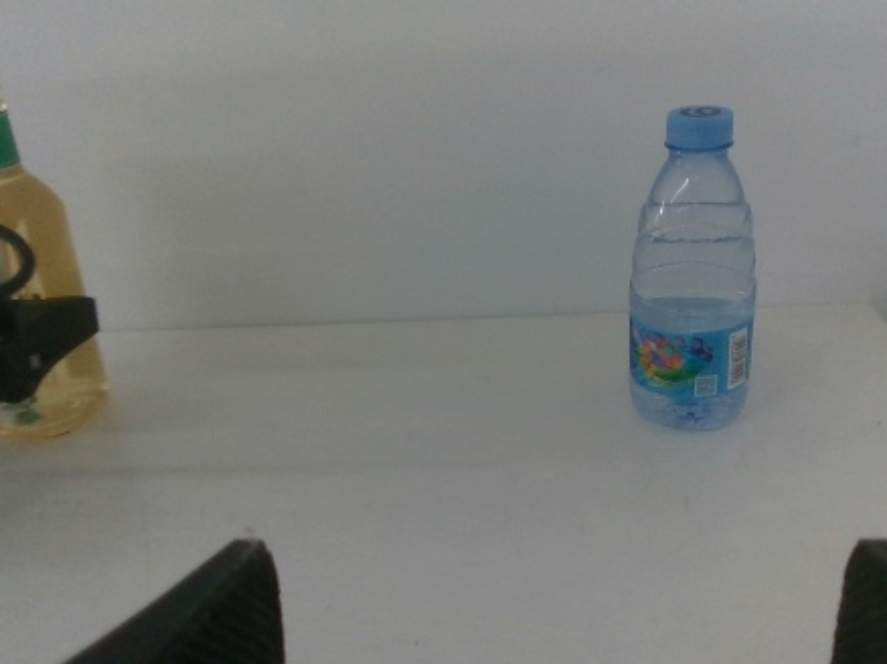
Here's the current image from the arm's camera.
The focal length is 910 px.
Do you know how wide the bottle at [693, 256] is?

Around 62 mm.

